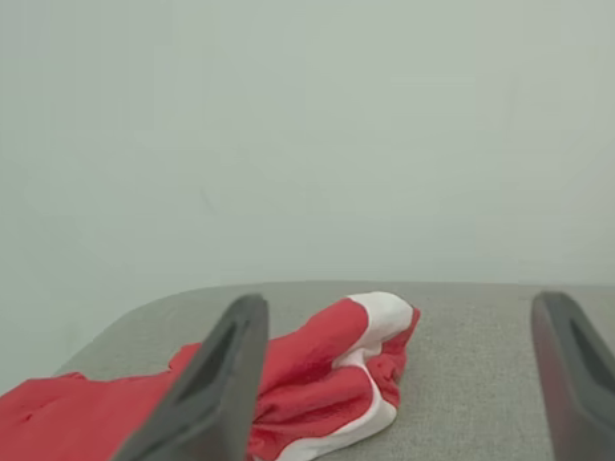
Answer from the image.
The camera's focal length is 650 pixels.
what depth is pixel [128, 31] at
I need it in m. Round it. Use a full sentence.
Pixel [128, 31] is at a depth of 0.68 m.
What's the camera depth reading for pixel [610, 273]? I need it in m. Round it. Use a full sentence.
Relative to the camera, pixel [610, 273] sits at a depth of 0.64 m.
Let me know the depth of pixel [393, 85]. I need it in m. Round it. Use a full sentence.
Pixel [393, 85] appears at a camera distance of 0.63 m.
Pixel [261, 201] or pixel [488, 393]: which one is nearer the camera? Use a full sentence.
Comparing pixel [261, 201] with pixel [488, 393], the nearer to the camera is pixel [488, 393].
